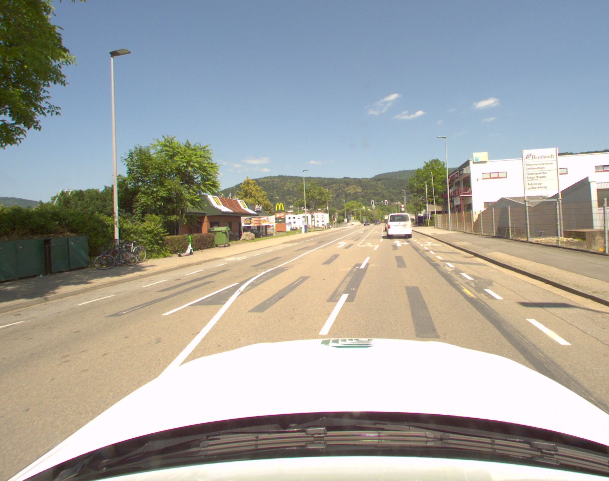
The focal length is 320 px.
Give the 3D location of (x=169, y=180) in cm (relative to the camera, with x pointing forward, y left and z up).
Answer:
(1844, 732, 332)

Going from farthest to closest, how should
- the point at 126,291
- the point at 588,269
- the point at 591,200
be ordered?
the point at 591,200 → the point at 126,291 → the point at 588,269

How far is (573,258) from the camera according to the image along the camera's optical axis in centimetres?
828

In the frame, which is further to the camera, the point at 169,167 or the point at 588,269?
the point at 169,167

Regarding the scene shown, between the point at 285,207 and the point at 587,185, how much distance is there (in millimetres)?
34595

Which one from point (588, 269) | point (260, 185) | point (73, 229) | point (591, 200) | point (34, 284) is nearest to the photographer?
point (588, 269)

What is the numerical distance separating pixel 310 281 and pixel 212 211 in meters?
30.1

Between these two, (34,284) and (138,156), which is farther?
(138,156)

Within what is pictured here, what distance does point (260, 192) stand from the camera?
2861 inches

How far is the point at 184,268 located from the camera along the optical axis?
1412cm

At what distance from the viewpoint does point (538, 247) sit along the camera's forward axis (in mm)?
11013

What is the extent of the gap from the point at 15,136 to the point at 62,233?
11.6 ft

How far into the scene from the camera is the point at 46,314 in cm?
744

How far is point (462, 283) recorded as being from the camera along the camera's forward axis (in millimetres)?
6956

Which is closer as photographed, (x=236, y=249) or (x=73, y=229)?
(x=73, y=229)

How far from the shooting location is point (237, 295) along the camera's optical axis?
7156mm

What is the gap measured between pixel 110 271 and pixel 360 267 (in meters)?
9.30

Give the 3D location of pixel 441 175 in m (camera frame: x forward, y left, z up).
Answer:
(48.50, -22.30, 10.39)

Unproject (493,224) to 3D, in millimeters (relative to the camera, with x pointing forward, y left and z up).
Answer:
(17971, -11466, 919)

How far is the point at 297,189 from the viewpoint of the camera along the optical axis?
54.9 m

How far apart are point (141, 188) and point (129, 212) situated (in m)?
3.58

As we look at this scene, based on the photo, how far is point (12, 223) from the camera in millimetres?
11512

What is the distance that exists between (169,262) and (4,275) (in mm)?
5166
